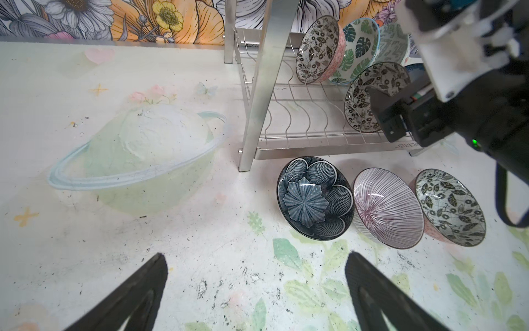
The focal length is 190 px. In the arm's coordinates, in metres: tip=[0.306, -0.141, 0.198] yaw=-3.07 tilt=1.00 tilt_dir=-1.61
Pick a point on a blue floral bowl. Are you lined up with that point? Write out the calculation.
Blue floral bowl: pixel (315, 192)
Going straight down, the gripper lands at: (233, 272)
Error right in the picture ≈ 0.130 m
Error up in the picture ≈ 0.108 m
Picture right, in the arm's axes = (cos(yaw), sin(yaw)) = (cos(-3.07), sin(-3.07)) = (-0.997, -0.072)
Picture up, in the arm's axes = (-sin(yaw), cos(yaw)) = (0.072, -0.997)
Move = error right * picture right + error up * picture up = 0.130 * (-0.997, -0.072) + 0.108 * (0.072, -0.997) = (-0.122, -0.117) m
Target = tip + move = (0.306, -0.141) + (-0.122, -0.117) = (0.184, -0.258) m
Length of the move = sqrt((-0.122)^2 + (-0.117)^2) = 0.169 m
Lined up (within 0.02 m)? 0.169 >= 0.02, so no
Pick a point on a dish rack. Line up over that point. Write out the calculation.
Dish rack: pixel (296, 121)
Going straight down, the gripper lands at: (233, 272)
Error right in the picture ≈ 0.120 m
Error up in the picture ≈ 0.262 m
Picture right, in the arm's axes = (cos(yaw), sin(yaw)) = (cos(-3.07), sin(-3.07)) = (-0.997, -0.072)
Picture up, in the arm's axes = (-sin(yaw), cos(yaw)) = (0.072, -0.997)
Move = error right * picture right + error up * picture up = 0.120 * (-0.997, -0.072) + 0.262 * (0.072, -0.997) = (-0.101, -0.270) m
Target = tip + move = (0.306, -0.141) + (-0.101, -0.270) = (0.205, -0.411) m
Length of the move = sqrt((-0.101)^2 + (-0.270)^2) = 0.288 m
Lined up before moving (within 0.02 m)? 0.288 >= 0.02, so no
